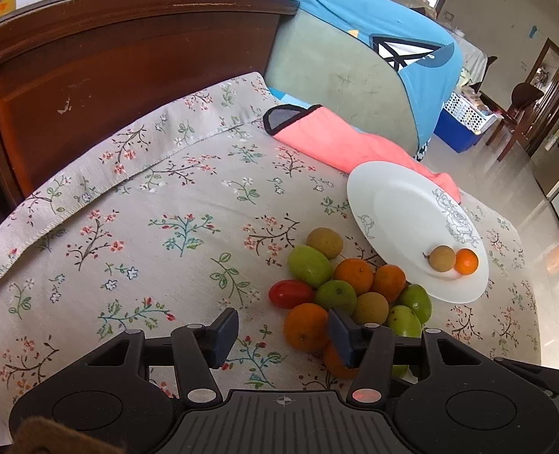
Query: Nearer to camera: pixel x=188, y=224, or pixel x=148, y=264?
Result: pixel x=148, y=264
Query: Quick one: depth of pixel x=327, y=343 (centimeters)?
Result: 16.8
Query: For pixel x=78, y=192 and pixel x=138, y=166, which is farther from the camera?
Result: pixel x=138, y=166
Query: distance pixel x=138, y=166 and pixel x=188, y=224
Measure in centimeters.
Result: 8.7
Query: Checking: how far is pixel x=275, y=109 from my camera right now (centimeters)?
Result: 40.3
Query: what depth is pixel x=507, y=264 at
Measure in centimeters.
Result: 32.0
